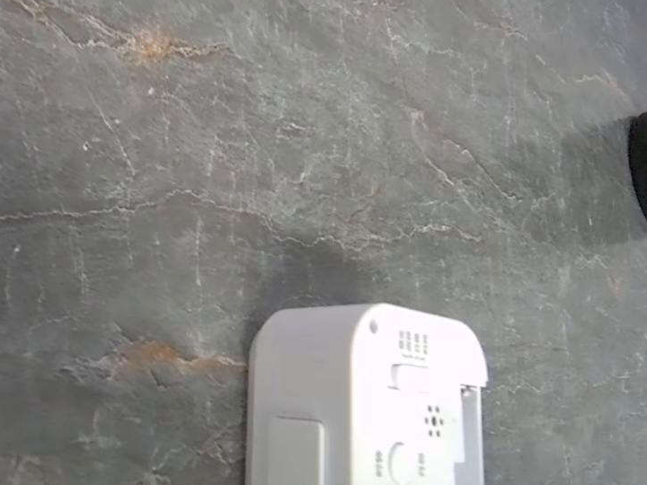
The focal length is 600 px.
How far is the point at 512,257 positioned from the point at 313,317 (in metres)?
0.205

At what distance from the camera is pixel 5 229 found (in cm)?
15.4

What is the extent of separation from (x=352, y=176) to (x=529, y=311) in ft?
0.508

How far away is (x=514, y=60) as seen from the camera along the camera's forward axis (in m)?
0.423

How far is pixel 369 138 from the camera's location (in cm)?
29.7

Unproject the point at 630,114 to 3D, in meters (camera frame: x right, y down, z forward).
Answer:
(0.216, -0.089, 0.565)

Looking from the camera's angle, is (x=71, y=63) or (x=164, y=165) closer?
(x=71, y=63)

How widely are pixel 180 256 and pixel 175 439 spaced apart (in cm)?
5.7

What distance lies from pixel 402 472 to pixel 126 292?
97 mm

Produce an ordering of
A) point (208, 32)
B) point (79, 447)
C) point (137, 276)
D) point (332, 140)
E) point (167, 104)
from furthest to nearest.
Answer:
point (332, 140) → point (208, 32) → point (167, 104) → point (137, 276) → point (79, 447)

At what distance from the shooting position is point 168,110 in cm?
20.7

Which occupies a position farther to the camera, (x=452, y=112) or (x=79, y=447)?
(x=452, y=112)

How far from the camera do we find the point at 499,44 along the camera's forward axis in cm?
41.3

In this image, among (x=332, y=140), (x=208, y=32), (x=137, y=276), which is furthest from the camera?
(x=332, y=140)

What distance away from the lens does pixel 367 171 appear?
293 millimetres

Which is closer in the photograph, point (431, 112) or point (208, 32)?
point (208, 32)

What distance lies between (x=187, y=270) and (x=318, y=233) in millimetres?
70

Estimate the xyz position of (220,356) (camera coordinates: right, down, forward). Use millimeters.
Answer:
(-35, 37, 210)

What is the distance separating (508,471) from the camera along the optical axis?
344 mm

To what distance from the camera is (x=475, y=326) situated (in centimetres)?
34.1

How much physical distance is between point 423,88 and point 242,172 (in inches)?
5.49

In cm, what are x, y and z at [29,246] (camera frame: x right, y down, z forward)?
(-8.3, 0.1, 15.9)

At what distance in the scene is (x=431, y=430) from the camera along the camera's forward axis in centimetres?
21.2
